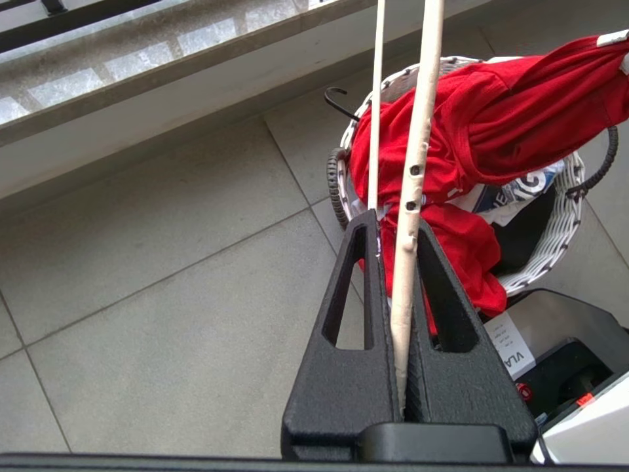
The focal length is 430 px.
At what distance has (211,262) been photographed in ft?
2.92

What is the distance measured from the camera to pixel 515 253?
614 mm

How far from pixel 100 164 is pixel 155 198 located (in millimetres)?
114

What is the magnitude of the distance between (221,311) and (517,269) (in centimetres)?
55.8

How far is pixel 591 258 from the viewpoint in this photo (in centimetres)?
96.3

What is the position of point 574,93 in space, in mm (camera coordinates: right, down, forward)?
(265, -146, 421)

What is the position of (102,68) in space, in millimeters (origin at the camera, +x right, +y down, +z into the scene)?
(-310, -247, 663)

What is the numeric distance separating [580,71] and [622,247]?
29.95 inches

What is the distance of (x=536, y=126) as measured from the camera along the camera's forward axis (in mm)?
454

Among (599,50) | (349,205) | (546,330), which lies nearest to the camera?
(599,50)

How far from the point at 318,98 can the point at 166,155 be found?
0.35 m

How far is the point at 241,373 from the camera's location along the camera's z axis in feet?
2.80

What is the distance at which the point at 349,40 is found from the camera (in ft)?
2.80

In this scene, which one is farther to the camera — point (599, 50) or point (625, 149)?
point (625, 149)

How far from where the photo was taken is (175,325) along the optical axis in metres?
0.86

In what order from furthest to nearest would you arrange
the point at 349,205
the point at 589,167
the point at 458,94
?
1. the point at 589,167
2. the point at 349,205
3. the point at 458,94

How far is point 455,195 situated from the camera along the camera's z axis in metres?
0.53

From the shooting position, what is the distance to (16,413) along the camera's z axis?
810mm

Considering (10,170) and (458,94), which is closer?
(458,94)

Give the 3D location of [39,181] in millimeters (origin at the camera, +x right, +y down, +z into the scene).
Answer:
(-493, -97, 818)

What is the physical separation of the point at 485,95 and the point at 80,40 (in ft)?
1.91

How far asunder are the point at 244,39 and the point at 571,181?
0.56 metres

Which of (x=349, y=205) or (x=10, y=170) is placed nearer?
(x=349, y=205)
